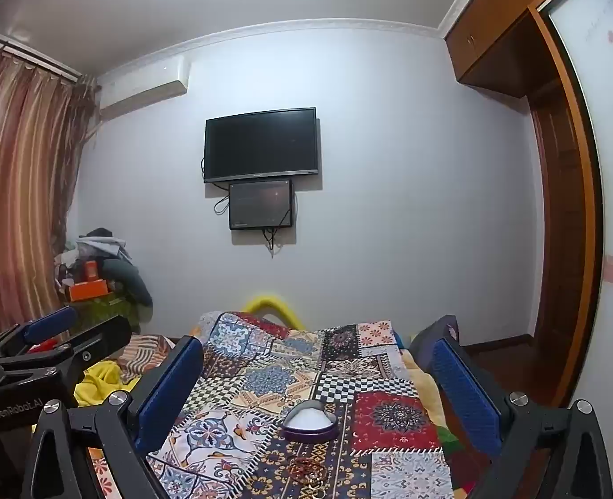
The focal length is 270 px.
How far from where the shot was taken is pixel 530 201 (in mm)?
1561

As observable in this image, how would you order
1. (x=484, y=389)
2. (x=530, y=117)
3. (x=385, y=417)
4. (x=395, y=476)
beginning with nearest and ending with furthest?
(x=484, y=389) → (x=395, y=476) → (x=385, y=417) → (x=530, y=117)

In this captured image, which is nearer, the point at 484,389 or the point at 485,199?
the point at 484,389

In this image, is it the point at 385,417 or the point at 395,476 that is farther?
the point at 385,417

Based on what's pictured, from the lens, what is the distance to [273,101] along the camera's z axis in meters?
1.641

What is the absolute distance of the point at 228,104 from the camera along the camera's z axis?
1.659 metres

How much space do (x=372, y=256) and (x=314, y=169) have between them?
2.094 ft

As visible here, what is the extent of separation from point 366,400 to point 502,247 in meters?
1.710

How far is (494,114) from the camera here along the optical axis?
5.029 feet

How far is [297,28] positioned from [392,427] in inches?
91.94

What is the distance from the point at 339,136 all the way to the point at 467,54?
3.728 ft

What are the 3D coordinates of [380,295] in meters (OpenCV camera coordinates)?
(0.465, 0.286, 1.681)

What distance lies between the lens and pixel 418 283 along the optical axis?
166.0 centimetres

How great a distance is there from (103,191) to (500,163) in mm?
3057

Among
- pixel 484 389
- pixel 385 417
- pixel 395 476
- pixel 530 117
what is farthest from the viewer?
pixel 530 117

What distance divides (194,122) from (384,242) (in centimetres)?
153.4

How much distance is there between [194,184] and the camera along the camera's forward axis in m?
1.711

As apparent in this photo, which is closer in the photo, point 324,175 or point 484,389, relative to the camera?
point 484,389

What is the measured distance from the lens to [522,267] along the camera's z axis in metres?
1.603

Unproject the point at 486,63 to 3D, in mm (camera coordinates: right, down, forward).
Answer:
(1148, -1232, 1186)

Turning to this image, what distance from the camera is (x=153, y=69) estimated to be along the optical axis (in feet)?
5.023

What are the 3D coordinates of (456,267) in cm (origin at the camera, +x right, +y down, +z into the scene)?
(99.8, 10.8, 163.7)

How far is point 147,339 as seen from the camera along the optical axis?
3.791 feet
